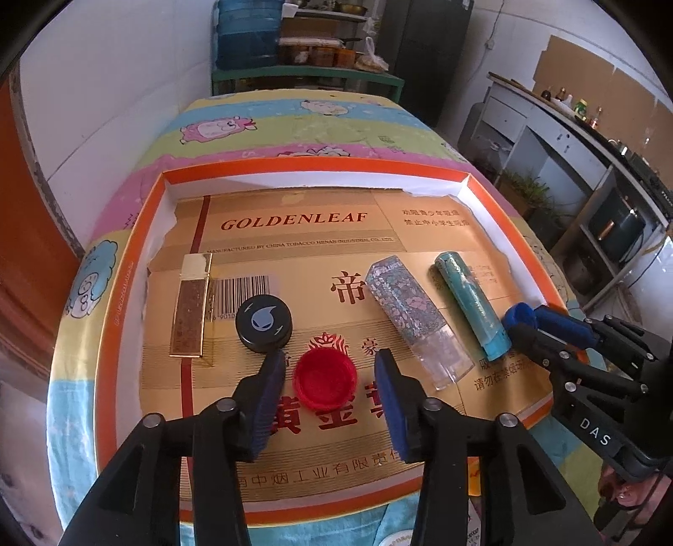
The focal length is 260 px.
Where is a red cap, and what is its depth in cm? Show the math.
Location: (326, 379)
Endpoints: (293, 376), (356, 382)
Size in pixels = √((356 − 293)² + (382 − 376)²) = 63 px
True size ≈ 3.0 cm
Distance = focal length × true size / size in pixels = 260 × 3.0 / 63 = 12.4 cm
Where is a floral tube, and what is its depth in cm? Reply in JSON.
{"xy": [415, 323], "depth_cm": 13.1}
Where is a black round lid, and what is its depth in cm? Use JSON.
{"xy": [263, 323], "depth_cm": 12.6}
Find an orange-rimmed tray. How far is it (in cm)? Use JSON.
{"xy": [142, 234], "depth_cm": 13.8}
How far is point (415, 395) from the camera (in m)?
0.084
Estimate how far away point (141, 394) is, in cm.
10.4
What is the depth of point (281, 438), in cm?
10.8
